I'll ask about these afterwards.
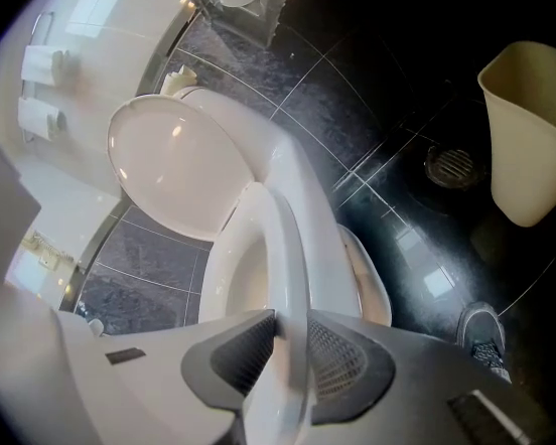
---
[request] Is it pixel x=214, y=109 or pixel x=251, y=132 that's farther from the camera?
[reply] pixel x=251, y=132
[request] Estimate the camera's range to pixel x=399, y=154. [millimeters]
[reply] 458
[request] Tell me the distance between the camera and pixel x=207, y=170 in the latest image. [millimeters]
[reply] 330
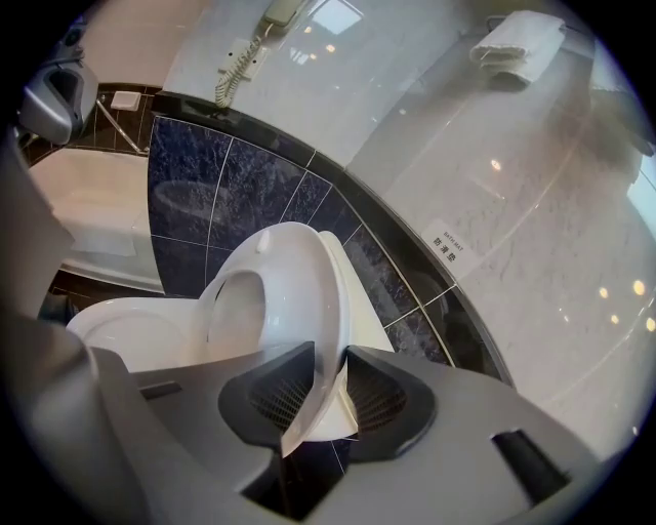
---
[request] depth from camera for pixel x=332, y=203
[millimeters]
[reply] 485
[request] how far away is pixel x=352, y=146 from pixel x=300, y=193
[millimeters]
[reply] 225
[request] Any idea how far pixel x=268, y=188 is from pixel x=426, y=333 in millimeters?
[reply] 548
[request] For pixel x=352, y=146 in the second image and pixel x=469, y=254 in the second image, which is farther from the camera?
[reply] pixel x=352, y=146 in the second image
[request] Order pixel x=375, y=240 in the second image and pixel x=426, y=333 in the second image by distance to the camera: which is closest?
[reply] pixel x=426, y=333 in the second image
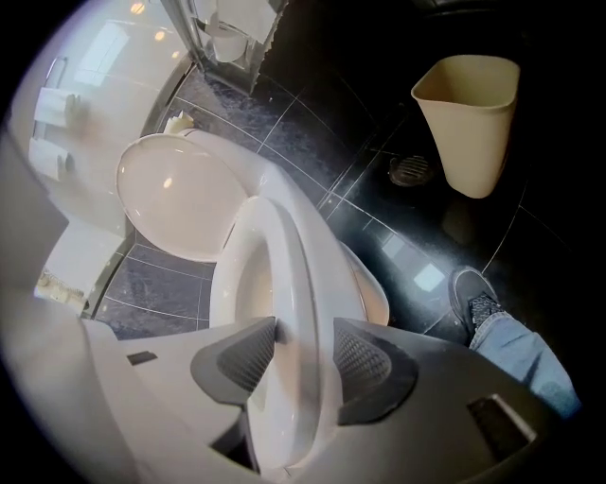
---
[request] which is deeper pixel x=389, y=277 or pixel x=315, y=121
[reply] pixel x=315, y=121
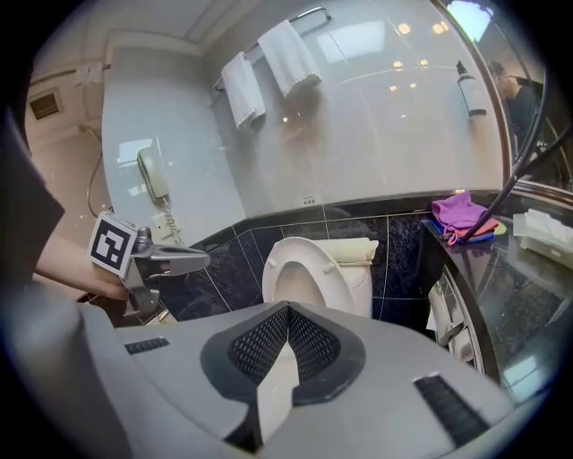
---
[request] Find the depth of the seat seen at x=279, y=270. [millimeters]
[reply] 481
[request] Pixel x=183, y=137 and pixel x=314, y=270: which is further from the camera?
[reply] pixel x=183, y=137
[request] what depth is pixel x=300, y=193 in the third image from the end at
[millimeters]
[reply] 489
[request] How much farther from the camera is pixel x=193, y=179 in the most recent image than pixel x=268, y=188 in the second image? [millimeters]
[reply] 84
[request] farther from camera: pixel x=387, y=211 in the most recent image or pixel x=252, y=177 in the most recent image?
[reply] pixel x=252, y=177 in the most recent image
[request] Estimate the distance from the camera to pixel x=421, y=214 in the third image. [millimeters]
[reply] 375
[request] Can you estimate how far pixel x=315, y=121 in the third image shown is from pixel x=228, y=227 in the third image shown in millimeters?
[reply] 563
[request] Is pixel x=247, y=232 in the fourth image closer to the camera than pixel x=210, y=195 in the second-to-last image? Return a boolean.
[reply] False
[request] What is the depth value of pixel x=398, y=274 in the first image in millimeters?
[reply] 340
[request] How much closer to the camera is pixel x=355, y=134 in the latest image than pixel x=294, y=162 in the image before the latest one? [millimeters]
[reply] 235
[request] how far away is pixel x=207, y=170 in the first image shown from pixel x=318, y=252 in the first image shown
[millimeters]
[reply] 315
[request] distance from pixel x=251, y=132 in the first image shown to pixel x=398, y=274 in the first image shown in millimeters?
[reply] 533
